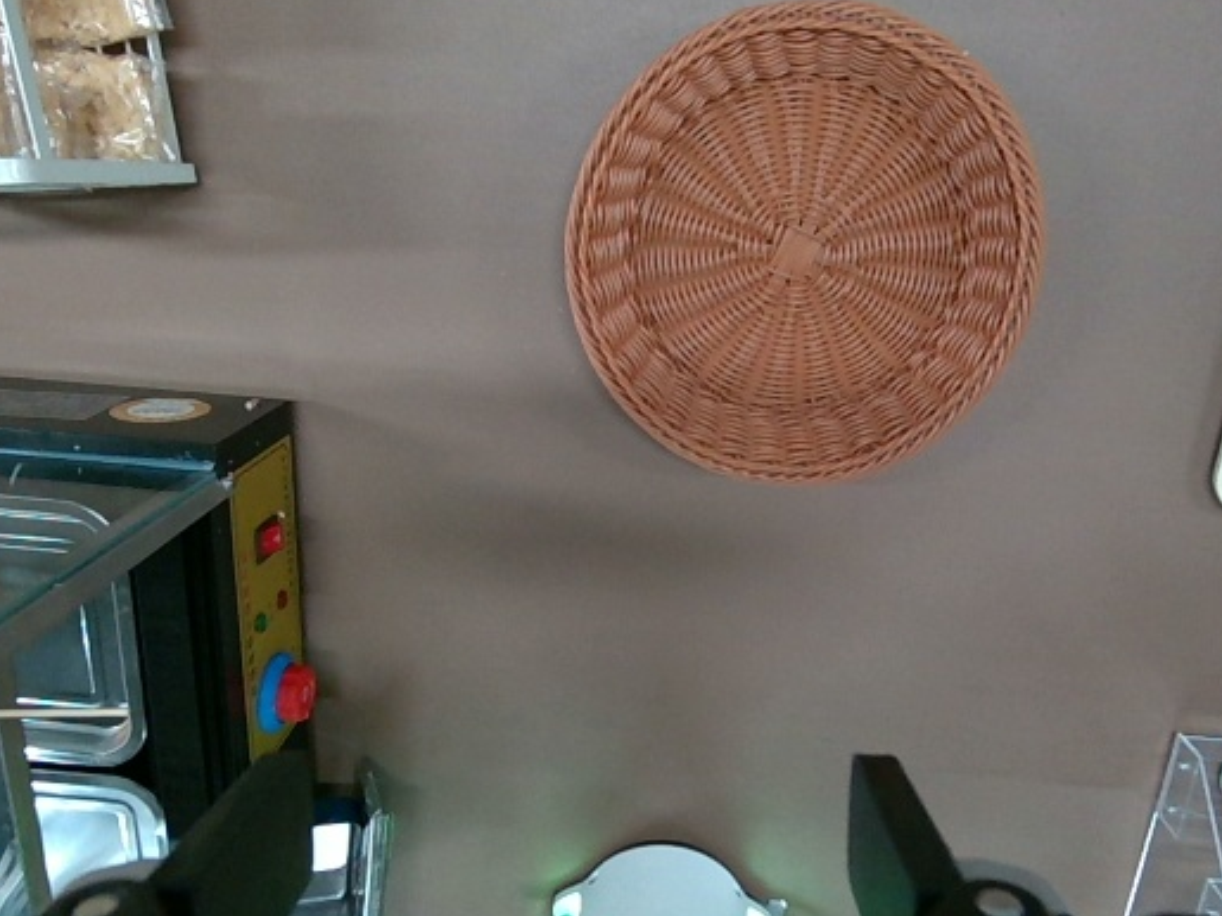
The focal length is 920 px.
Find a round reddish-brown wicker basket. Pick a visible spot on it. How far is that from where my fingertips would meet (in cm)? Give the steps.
Where the fingertips would meet: pixel (588, 770), depth ≈ 16.3 cm
Round reddish-brown wicker basket: pixel (805, 226), depth ≈ 60.3 cm
Ahead = object depth - fingertip depth = 60.3 - 16.3 = 44.0 cm
Right of the fingertips ≈ 11.0 cm
Down from the fingertips ≈ -21.5 cm
Total distance = sqrt(ahead^2 + right^2 + down^2) = sqrt(44.0^2 + 11.0^2 + (-21.5)^2) = 50.2 cm
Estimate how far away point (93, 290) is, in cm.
64.8
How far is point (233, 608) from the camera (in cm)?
59.5
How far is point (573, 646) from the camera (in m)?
0.723
